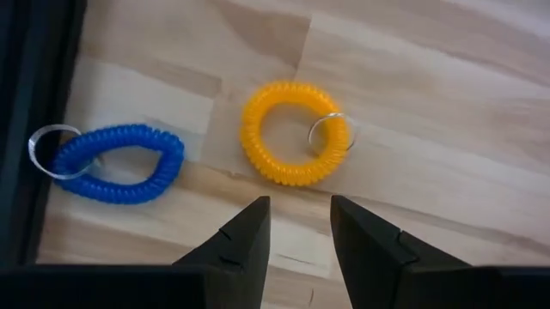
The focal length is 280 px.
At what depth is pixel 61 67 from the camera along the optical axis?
12.3 centimetres

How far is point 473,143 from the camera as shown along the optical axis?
14.8cm

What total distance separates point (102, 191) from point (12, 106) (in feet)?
0.159

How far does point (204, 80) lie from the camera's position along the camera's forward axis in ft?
0.443

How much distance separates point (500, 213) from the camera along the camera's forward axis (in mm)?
154

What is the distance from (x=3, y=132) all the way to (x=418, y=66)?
0.190m

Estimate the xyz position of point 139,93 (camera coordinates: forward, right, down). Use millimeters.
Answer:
(134, -67, -31)

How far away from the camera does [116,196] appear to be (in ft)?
0.431

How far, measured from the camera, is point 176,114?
0.136m

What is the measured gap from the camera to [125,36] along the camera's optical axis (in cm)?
13.0

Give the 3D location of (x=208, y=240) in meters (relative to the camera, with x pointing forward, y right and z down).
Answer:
(0.068, -0.017, 0.020)

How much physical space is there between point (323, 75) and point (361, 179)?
5.8 centimetres

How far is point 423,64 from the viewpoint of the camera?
0.462 feet

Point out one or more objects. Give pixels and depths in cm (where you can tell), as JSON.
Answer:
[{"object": "black frame rail", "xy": [34, 112], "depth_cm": 11.6}, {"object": "blue coiled ring", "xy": [120, 163]}, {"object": "small metal key ring", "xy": [329, 136]}, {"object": "orange coiled ring", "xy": [295, 133]}]

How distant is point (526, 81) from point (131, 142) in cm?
20.3
